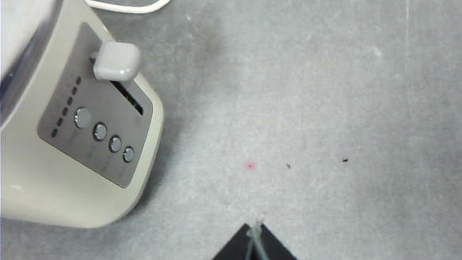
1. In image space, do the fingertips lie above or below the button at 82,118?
below
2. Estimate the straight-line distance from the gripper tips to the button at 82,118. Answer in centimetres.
16.3 centimetres
